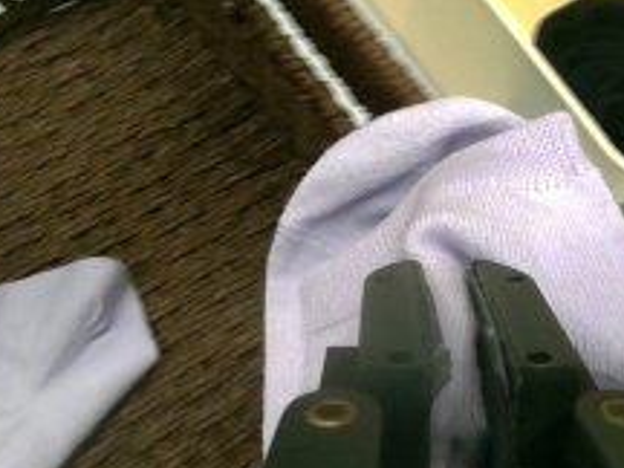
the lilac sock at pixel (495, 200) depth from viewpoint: 12.1 cm
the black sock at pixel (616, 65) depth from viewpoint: 23.2 cm
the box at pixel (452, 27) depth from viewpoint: 26.3 cm
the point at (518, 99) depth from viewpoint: 24.9 cm
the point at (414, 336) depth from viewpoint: 8.2 cm
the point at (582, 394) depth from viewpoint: 7.2 cm
